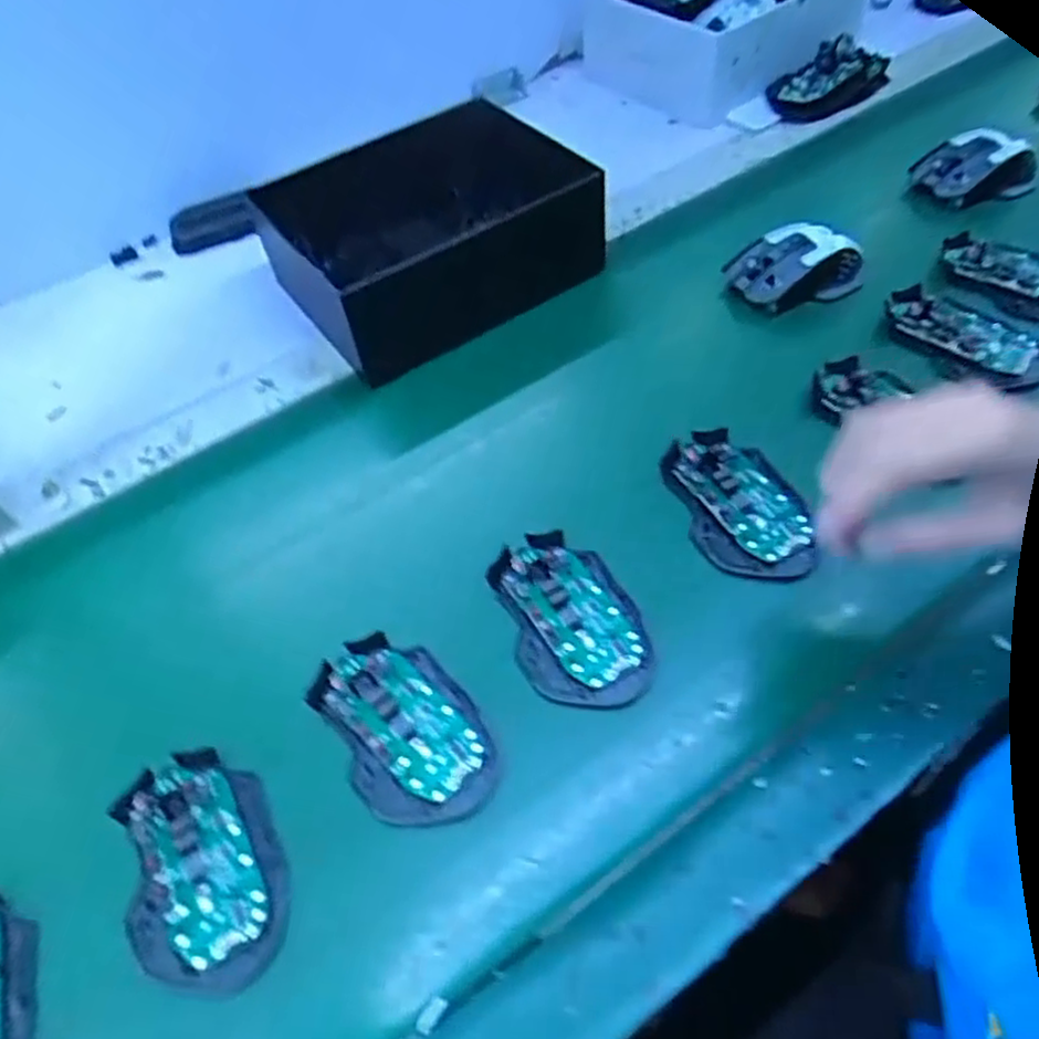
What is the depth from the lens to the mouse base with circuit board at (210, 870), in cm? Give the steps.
Edge pixels: (203, 747), (203, 991)
True size across the view ≈ 12.2 cm
Size in pixels = 991 - 747 = 244 px
Focal length ≈ 780 px
Distance from the camera = focal length * true size / size in pixels = 780 * 12.2 / 244 = 39.0 cm
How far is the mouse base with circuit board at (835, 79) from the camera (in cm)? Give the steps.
Edge pixels: (781, 121), (868, 51)
True size across the view ≈ 11.1 cm
Size in pixels = sqrt((868 - 781)^2 + (121 - 51)^2) = 112 px
Distance from the camera = focal length * true size / size in pixels = 780 * 11.1 / 112 = 77.3 cm
